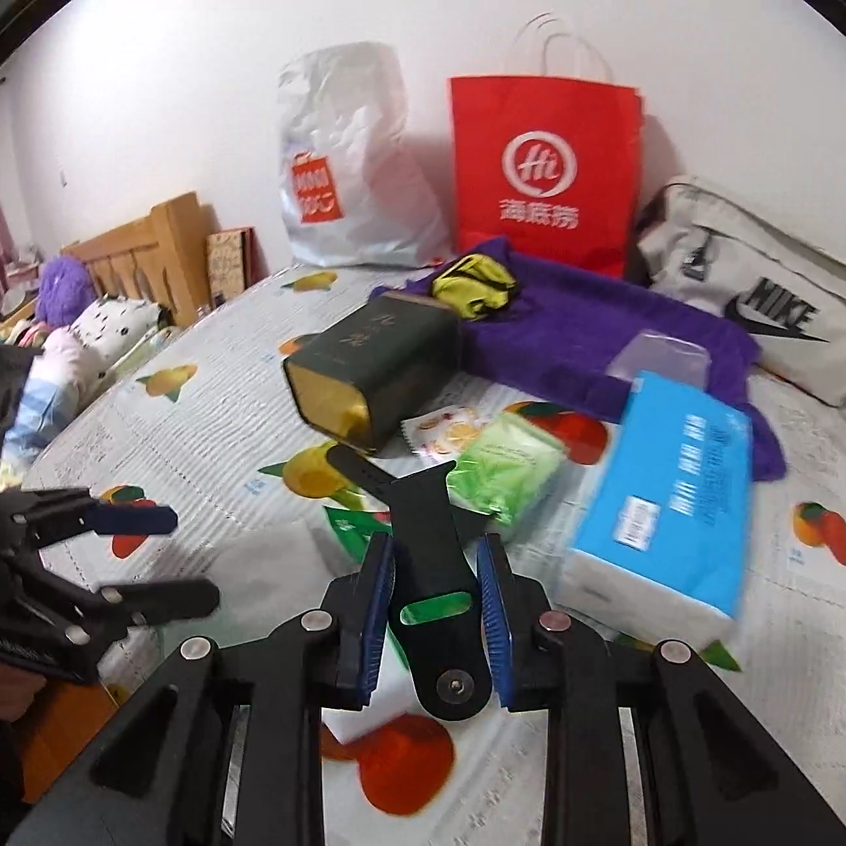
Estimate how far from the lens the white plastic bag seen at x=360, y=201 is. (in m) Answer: 0.429
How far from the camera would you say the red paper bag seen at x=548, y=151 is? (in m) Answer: 0.362
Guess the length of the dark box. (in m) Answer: 0.140
